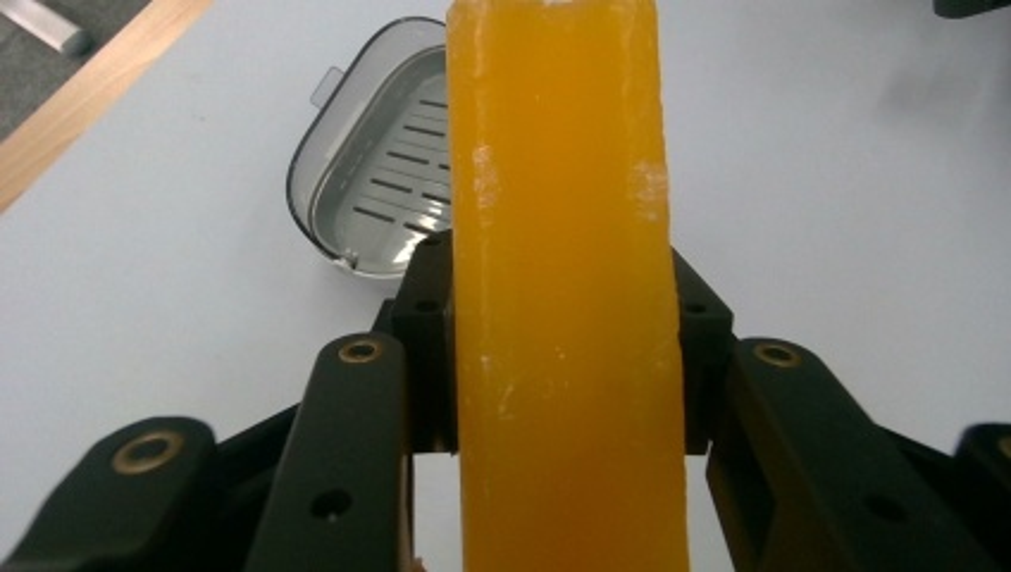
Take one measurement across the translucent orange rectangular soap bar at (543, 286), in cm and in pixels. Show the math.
Actual span ≈ 3.4 cm
Edges: (453, 290), (677, 282)
Apparent span = √((677 − 453)² + (290 − 282)²) = 224 px
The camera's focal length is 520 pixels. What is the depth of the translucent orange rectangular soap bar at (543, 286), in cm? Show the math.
Depth = focal length × actual span ÷ apparent span = 520 × 3.4 ÷ 224 = 7.9 cm
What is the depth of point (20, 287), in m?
0.271
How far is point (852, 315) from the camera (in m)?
0.249
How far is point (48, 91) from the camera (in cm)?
106.0
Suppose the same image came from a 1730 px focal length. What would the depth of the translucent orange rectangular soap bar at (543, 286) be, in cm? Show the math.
Depth = focal length × actual span ÷ apparent span = 1730 × 3.4 ÷ 224 = 26.3 cm
